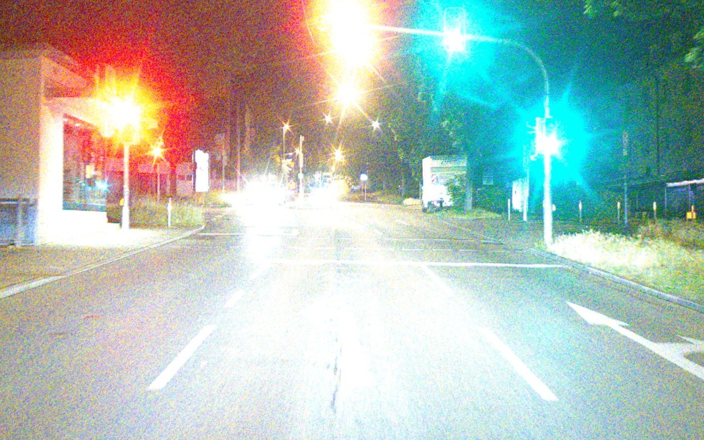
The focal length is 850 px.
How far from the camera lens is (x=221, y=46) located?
2767 centimetres

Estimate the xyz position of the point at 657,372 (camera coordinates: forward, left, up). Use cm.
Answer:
(713, -254, -121)

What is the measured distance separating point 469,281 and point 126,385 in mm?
8227

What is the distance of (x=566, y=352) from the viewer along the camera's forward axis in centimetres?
800

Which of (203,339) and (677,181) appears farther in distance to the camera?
(677,181)

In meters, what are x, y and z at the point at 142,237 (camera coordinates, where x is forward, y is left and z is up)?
(22.71, 5.55, -0.44)

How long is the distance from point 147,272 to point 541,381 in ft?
31.2

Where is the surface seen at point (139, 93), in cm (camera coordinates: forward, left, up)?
(2965, 738, 419)

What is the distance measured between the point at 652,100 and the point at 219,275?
138 ft

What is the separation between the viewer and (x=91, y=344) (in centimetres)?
813

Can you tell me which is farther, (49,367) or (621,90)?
(621,90)

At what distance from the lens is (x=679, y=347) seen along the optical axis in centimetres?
830

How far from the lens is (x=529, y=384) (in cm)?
669

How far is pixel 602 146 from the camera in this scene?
6090 centimetres

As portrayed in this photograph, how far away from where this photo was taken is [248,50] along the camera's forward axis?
1242 inches

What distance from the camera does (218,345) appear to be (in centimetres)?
804

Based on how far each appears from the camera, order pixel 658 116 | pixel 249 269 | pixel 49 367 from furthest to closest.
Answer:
pixel 658 116 > pixel 249 269 > pixel 49 367

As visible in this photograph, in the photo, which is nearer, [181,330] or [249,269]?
[181,330]

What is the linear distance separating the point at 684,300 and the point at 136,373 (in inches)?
304

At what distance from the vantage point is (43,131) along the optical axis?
62.4ft

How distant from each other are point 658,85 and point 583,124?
69.2ft

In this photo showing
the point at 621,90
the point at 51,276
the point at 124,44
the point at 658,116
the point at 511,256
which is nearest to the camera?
the point at 51,276

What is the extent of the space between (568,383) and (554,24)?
36.1 meters
